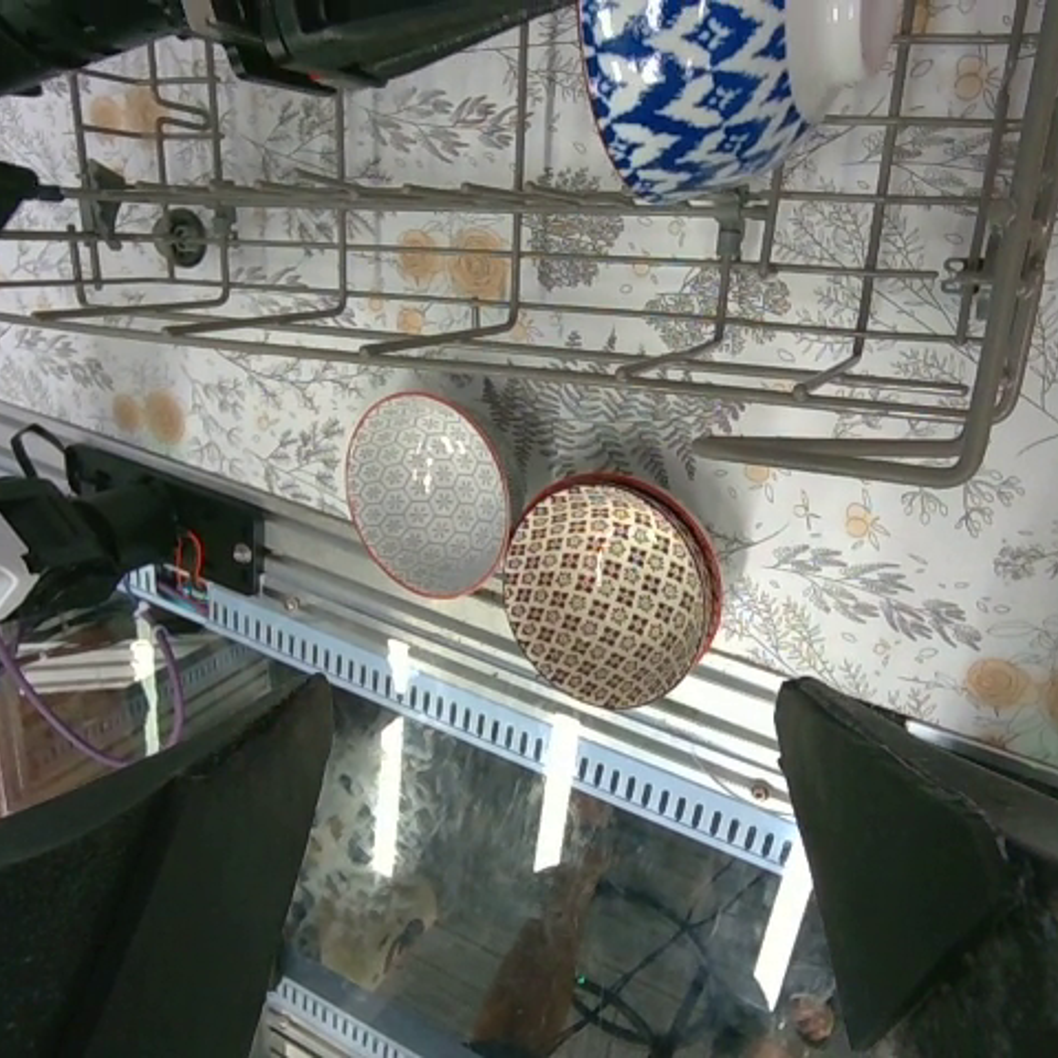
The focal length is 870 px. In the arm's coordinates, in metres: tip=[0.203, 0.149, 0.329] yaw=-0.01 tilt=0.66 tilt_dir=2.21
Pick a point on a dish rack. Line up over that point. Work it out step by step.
Dish rack: pixel (792, 329)
Going straight down, the gripper lands at: (837, 363)
Offset right in the image ≈ -0.024 m
Offset up in the image ≈ 0.015 m
Image right, in the arm's axes = (cos(yaw), sin(yaw)) = (cos(-0.01), sin(-0.01)) = (1.000, -0.010)
Image up, in the arm's axes = (-sin(yaw), cos(yaw)) = (0.010, 1.000)
Move = offset right × image right + offset up × image up = -0.024 × (1.000, -0.010) + 0.015 × (0.010, 1.000) = (-0.024, 0.015) m
Target = tip + move = (0.203, 0.149) + (-0.024, 0.015) = (0.179, 0.164) m
Length of the move = √((-0.024)² + 0.015²) = 0.028 m
Lined up already (within 0.02 m)? 0.028 ≥ 0.02, so no
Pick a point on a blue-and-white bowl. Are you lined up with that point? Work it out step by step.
Blue-and-white bowl: pixel (708, 89)
Going straight down, the gripper lands at: (837, 363)
Offset right in the image ≈ -0.009 m
Offset up in the image ≈ 0.099 m
Image right, in the arm's axes = (cos(yaw), sin(yaw)) = (cos(-0.01), sin(-0.01)) = (1.000, -0.010)
Image up, in the arm's axes = (-sin(yaw), cos(yaw)) = (0.010, 1.000)
Move = offset right × image right + offset up × image up = -0.009 × (1.000, -0.010) + 0.099 × (0.010, 1.000) = (-0.008, 0.099) m
Target = tip + move = (0.203, 0.149) + (-0.008, 0.099) = (0.195, 0.248) m
Length of the move = √((-0.008)² + 0.099²) = 0.099 m
Lined up (within 0.02 m)? 0.099 ≥ 0.02, so no
